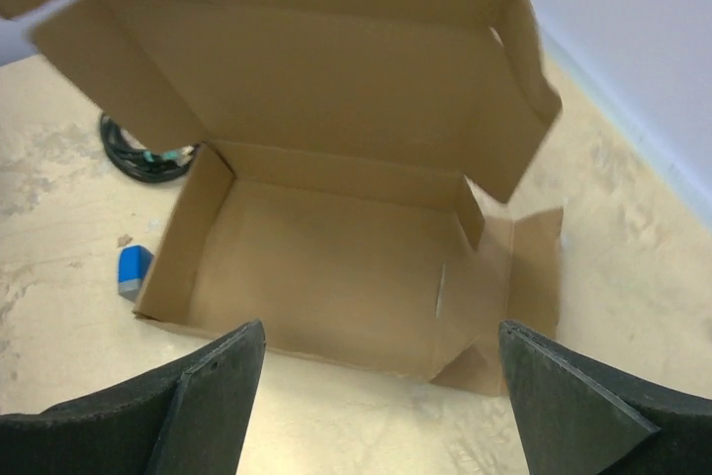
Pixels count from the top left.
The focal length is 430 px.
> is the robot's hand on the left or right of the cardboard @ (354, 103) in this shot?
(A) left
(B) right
B
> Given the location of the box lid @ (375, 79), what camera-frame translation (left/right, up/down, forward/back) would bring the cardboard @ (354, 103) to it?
1.6cm to the right / 0.7cm up / 2.9cm back
